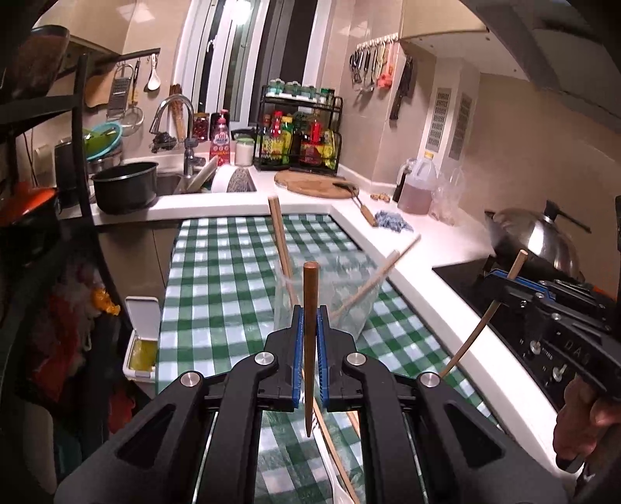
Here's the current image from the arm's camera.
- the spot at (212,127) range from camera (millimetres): 989
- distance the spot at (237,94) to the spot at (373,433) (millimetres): 1381
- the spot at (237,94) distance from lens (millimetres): 1023
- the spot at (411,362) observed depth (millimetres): 355
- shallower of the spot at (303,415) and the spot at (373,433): spot at (373,433)
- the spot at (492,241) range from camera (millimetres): 461
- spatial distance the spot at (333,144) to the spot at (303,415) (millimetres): 1121
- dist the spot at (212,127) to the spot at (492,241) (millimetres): 1222
